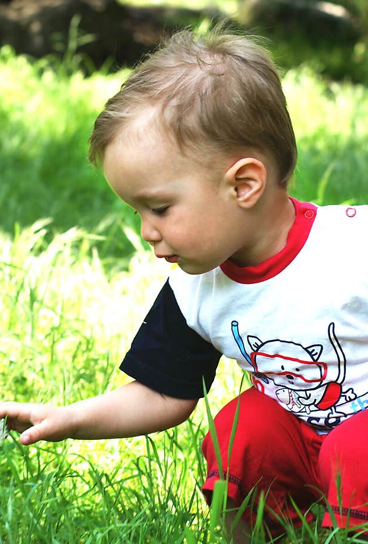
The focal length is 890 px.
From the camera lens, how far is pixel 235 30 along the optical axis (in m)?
1.93

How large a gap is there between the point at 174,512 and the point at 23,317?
937 mm

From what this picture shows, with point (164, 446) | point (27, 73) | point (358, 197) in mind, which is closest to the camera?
point (164, 446)

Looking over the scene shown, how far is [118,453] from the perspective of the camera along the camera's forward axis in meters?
2.08

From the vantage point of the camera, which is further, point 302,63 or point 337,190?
point 302,63

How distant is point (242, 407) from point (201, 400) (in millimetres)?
556

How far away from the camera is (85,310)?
2655 mm

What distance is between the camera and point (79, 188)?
164 inches

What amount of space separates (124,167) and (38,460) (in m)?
0.65

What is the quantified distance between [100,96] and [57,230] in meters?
1.76

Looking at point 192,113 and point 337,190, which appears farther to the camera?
point 337,190

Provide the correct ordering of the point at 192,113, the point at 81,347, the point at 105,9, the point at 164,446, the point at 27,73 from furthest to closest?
the point at 105,9 > the point at 27,73 > the point at 81,347 > the point at 164,446 > the point at 192,113

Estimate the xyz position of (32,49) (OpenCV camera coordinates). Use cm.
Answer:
(-120, -176, 699)

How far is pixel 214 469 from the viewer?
1715mm

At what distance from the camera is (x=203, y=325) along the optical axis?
175 centimetres

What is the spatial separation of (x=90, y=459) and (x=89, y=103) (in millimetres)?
3108

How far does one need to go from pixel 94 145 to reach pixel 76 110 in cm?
311

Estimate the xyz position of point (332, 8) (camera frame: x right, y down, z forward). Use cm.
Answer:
(186, -329, 1105)

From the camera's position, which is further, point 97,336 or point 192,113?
point 97,336

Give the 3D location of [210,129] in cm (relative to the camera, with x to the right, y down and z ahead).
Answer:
(5, -25, 154)

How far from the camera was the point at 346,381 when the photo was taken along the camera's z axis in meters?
1.69

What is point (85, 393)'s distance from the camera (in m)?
2.21

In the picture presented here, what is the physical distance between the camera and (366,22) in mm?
11284
